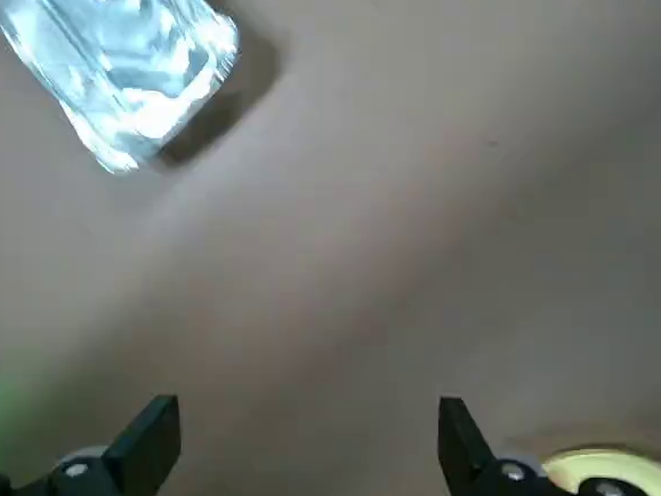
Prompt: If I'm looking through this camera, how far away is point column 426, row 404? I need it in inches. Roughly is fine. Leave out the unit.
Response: 16

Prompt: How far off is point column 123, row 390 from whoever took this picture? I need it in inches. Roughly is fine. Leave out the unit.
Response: 18

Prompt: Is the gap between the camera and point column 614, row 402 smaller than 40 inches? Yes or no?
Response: Yes

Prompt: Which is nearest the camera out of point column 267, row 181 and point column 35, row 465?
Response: point column 267, row 181

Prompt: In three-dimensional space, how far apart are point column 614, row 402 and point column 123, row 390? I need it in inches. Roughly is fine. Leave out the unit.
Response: 19

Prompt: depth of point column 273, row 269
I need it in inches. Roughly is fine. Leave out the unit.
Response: 16

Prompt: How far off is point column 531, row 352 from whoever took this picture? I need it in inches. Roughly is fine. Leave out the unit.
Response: 15

